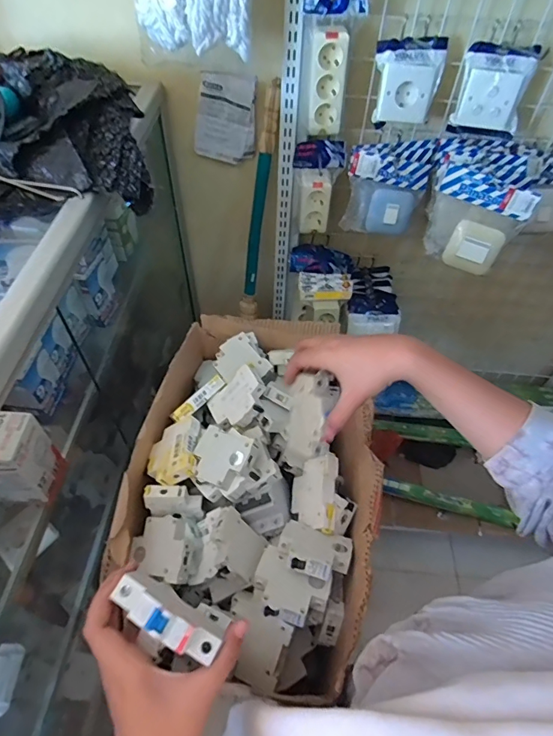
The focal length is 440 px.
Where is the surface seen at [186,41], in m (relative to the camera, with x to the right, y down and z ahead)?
(-0.137, -0.496, 0.647)

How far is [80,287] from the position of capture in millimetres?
680

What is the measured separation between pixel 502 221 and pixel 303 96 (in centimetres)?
40.7

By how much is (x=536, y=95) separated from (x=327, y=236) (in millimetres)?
468

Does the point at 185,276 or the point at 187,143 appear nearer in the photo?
the point at 187,143

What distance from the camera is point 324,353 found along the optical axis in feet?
1.379

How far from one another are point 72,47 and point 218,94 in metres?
0.279

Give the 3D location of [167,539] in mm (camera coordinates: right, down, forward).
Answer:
(-124, 194, 506)

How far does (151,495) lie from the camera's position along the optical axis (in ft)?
1.743

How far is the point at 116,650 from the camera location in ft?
1.001

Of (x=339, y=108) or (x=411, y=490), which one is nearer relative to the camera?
(x=339, y=108)

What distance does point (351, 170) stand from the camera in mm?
787

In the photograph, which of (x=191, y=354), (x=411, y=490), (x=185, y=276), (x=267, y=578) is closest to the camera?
(x=267, y=578)

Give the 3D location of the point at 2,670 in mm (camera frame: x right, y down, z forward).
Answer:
(-381, 420, 627)

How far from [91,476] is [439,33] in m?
1.108

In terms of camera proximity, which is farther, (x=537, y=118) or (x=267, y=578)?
(x=537, y=118)

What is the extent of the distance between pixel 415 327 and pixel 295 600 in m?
1.032

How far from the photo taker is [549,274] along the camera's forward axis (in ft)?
3.837

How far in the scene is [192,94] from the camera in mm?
833

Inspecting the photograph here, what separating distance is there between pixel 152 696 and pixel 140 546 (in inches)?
9.23

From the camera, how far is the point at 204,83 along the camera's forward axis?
81.6cm

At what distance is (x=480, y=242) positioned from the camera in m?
0.734

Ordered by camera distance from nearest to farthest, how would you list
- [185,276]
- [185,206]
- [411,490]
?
[185,206], [185,276], [411,490]
